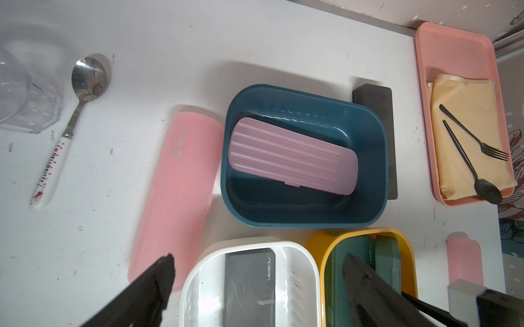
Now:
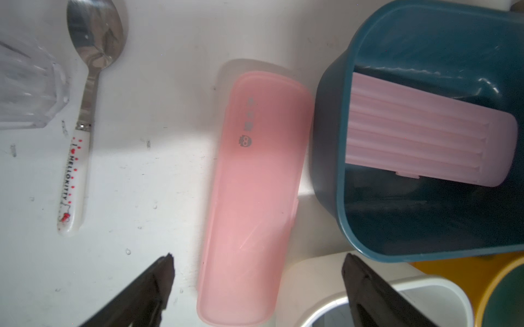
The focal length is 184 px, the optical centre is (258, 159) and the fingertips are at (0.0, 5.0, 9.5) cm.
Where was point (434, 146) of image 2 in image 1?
[305, 166]
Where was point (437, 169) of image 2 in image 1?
[308, 180]
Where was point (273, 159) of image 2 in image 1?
[195, 165]
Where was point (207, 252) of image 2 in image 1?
[142, 228]
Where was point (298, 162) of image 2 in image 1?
[213, 169]
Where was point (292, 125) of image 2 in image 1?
[210, 145]
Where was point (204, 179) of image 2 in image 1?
[148, 178]
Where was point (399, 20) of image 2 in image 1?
[258, 93]
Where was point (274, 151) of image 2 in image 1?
[197, 160]
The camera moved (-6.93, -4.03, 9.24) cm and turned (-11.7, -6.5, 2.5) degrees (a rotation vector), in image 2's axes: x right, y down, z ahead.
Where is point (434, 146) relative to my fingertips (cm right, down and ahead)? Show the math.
Same point in image 1: (305, 166)
Lens distortion: small
Without the rotation = (305, 166) rotated by (11.7, 6.5, -2.5) degrees = (328, 125)
Parallax in x = 328 − 434 = -106 px
Pixels from centre = 328 − 258 = 70 px
Depth = (focal length × move right − pixels from centre × move ahead) / parallax = (184 × (-6.93) − 70 × 9.24) / (-106) = (-1275.12 − 646.8) / (-106) = -1921.92 / (-106) = 18.1 cm
Right of the camera = (x − centre x) × depth / focal length = (434 − 258) × 18.1 / 184 = 17.3 cm
Down from the camera = (y − centre y) × depth / focal length = (146 − 159) × 18.1 / 184 = -1.3 cm
Offset = (right, down, depth) − fingertips = (17.3, -1.3, 18.1) − (0.0, 5.0, 9.5) = (17.3, -6.3, 8.6) cm
Is that point where the fingertips would close? no
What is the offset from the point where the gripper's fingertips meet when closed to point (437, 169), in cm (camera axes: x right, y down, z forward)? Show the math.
Same point in image 1: (308, 180)
Lens distortion: small
Without the rotation = (308, 180) rotated by (11.7, 6.5, -2.5) degrees = (331, 140)
Parallax in x = 331 − 437 = -106 px
Pixels from centre = 331 − 258 = 73 px
Depth = (focal length × move right − pixels from centre × move ahead) / parallax = (184 × (-6.93) − 73 × 9.24) / (-106) = (-1275.12 − 674.52) / (-106) = -1949.64 / (-106) = 18.4 cm
Right of the camera = (x − centre x) × depth / focal length = (437 − 258) × 18.4 / 184 = 17.9 cm
Down from the camera = (y − centre y) × depth / focal length = (169 − 159) × 18.4 / 184 = 1.0 cm
Offset = (right, down, depth) − fingertips = (17.9, 1.0, 18.4) − (0.0, 5.0, 9.5) = (17.9, -4.0, 8.9) cm
Is that point where the fingertips would close? no
